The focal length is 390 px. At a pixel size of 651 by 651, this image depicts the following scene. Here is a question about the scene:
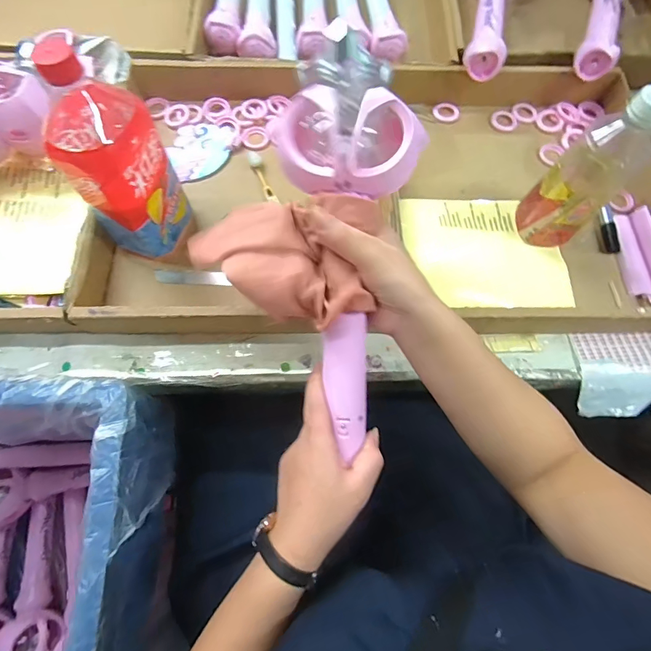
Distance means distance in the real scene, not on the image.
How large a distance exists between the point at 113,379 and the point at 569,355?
1.679 feet

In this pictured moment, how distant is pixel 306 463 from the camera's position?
30.3 centimetres

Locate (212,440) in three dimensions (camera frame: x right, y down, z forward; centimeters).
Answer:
(-14.9, 15.2, 51.3)

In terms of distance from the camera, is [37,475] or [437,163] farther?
[37,475]

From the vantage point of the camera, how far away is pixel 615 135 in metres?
0.363

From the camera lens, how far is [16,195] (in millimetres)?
455

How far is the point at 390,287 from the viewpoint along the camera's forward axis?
0.295 m

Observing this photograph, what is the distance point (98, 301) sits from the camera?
0.439 meters

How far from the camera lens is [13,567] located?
25.61 inches

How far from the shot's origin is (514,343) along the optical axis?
1.480ft

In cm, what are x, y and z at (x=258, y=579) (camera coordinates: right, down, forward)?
(-5.3, 20.3, 31.0)

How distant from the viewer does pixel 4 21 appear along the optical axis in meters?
0.608

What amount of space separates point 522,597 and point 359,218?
27.4 centimetres

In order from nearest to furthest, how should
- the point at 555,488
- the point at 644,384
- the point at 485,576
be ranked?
the point at 485,576 < the point at 555,488 < the point at 644,384

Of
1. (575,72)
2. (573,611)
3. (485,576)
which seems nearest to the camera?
(573,611)

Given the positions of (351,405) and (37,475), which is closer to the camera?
(351,405)

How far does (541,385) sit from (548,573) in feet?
0.809

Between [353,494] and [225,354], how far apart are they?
0.699ft

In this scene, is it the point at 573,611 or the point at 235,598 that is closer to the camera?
the point at 573,611

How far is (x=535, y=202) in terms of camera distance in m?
0.458

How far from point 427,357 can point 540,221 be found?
0.265 m

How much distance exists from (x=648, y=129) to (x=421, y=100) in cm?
31.5

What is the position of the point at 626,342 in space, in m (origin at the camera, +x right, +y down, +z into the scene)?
(0.355, 0.020, 0.459)
